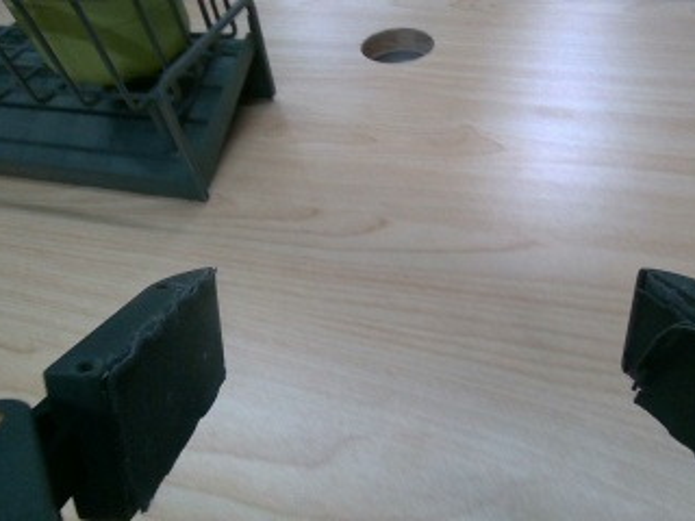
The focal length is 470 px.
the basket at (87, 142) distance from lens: 0.256 m
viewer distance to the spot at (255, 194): 0.240 m
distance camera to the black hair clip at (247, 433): not found
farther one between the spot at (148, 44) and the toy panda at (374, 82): not in view
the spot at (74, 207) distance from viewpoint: 0.254 m
